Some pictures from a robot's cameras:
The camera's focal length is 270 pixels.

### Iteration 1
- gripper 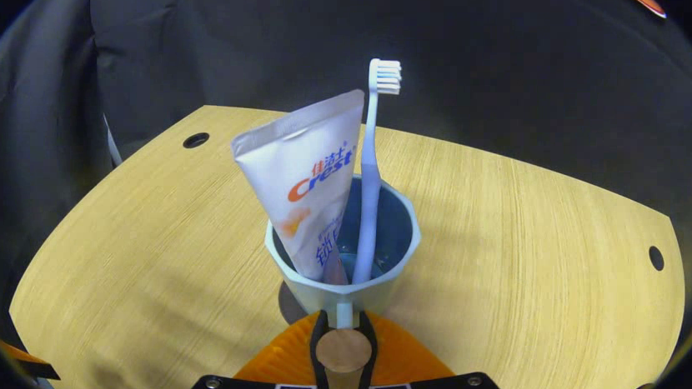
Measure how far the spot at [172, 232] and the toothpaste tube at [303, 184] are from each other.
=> 269 mm.
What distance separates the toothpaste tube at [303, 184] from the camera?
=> 77 mm.
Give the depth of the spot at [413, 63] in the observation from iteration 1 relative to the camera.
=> 278 mm.

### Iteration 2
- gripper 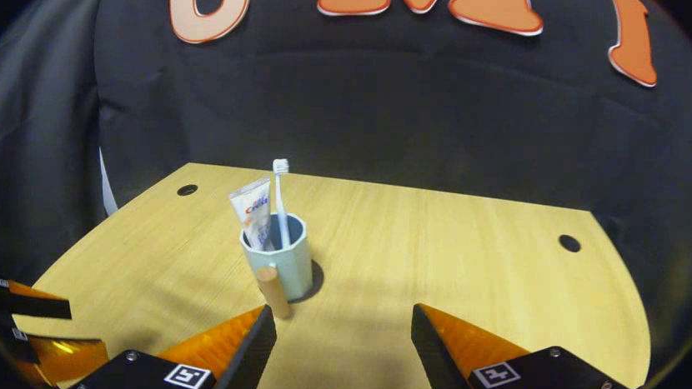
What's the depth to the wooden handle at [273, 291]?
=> 246 mm.
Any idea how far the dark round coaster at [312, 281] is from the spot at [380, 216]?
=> 192 mm.
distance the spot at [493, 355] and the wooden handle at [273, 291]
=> 218 mm.
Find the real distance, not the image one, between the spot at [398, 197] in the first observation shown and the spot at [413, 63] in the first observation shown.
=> 238 mm.
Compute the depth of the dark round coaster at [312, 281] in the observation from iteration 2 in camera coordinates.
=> 328 mm.
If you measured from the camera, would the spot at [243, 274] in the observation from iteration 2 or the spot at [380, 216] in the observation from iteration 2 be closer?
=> The spot at [243, 274] in the observation from iteration 2.
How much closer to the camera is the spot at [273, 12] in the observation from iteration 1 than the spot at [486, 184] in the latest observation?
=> 174 mm.
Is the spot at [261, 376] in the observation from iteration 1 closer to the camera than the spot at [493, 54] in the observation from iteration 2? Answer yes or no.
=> Yes.
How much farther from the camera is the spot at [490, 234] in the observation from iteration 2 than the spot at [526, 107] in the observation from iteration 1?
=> 152 mm.
